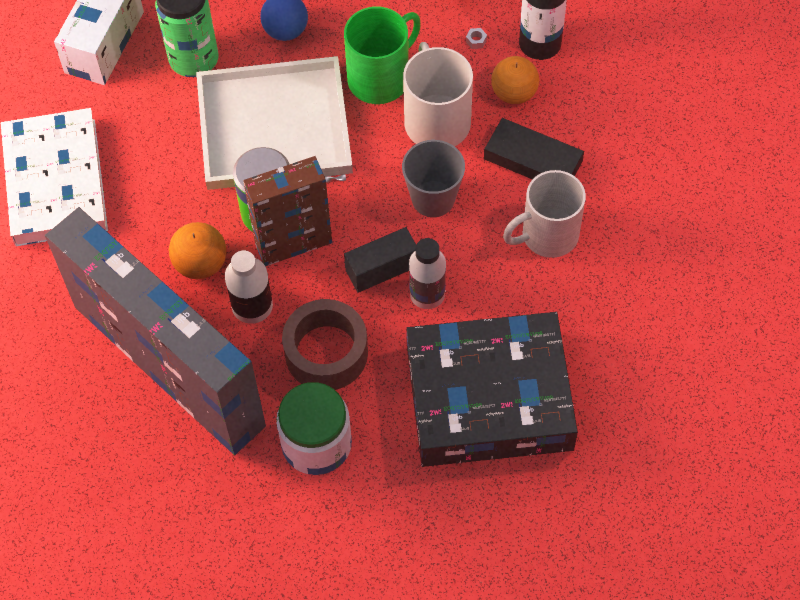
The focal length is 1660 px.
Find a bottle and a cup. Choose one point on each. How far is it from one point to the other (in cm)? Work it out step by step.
Bottle: pixel (427, 274), depth: about 206.3 cm
Cup: pixel (433, 176), depth: about 221.8 cm
Gap in the image plane: about 13.4 cm
Depth gap = 221.8 - 206.3 = 15.5 cm
Straight-line distance = sqrt(gap in the image plane^2 + depth gap^2) = sqrt(13.4^2 + 15.5^2) = 20.5 cm
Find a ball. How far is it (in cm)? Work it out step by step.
Pixel: (284, 18)
Edges: (261, 20), (307, 20)
Apparent span = 307 - 261 = 46 px
Physical span: about 6.4 cm
Distance = focal length * physical span / apparent span = 1660 * 6.4 / 46 = 231.0 cm
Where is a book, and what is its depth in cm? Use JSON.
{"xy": [51, 172], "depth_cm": 221.1}
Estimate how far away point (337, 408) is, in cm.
197.4
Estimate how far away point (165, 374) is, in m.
2.021
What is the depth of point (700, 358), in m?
2.105
